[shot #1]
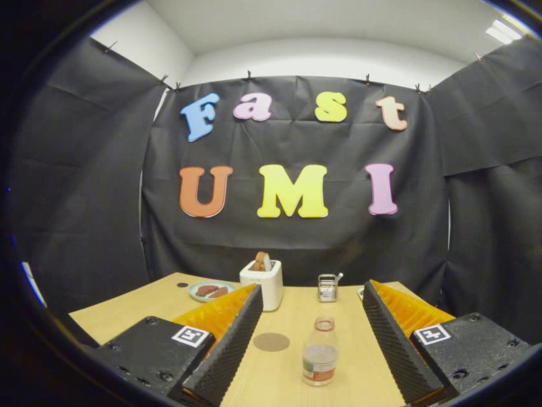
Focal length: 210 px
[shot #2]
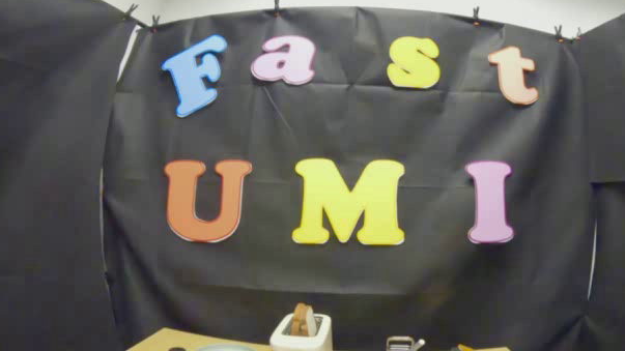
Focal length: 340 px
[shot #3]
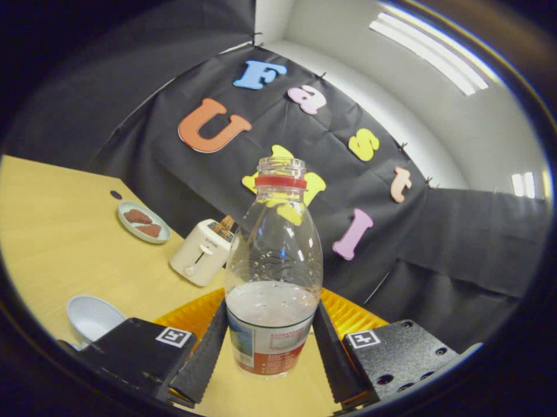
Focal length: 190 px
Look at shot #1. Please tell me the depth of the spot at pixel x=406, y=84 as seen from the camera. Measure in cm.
102.6

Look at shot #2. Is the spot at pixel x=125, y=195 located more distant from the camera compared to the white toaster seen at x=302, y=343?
Yes.

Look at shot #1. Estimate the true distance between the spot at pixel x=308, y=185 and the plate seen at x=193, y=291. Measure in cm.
76.6

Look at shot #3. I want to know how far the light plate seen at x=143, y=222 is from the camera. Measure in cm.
47.5

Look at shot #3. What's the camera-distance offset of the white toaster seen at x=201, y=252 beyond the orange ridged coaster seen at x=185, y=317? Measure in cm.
32.1

